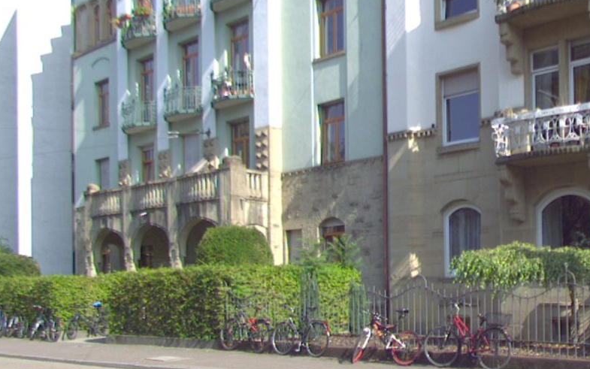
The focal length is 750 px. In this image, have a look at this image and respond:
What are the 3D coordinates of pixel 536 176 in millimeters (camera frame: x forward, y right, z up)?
(18102, 5968, 253)

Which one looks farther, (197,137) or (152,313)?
(197,137)

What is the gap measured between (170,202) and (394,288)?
31.3 feet

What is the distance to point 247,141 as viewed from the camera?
2758 cm

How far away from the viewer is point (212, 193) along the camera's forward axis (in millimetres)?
25659

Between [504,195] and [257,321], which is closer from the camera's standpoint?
[257,321]

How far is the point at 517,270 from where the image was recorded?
527 inches

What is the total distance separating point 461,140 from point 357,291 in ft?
26.4

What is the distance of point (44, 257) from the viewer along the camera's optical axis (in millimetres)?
42637

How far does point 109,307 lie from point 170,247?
2.95 m

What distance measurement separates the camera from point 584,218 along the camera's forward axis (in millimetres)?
22083

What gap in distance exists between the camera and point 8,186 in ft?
163

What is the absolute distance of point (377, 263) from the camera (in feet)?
73.5

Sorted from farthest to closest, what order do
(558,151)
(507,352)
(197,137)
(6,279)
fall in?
(6,279)
(197,137)
(558,151)
(507,352)

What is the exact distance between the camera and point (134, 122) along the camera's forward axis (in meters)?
33.0

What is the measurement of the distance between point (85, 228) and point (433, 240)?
2056 cm

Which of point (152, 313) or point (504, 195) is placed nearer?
point (504, 195)

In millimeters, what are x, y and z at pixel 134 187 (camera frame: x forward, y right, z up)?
(32728, -6428, -214)

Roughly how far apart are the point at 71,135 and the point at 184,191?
18979 millimetres

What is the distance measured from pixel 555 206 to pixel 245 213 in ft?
34.7

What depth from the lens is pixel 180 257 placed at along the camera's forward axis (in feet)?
88.8

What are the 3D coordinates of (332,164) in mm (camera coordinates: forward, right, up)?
(26161, 1333, 676)

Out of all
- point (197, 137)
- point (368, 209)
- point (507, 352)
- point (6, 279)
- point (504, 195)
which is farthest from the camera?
point (6, 279)
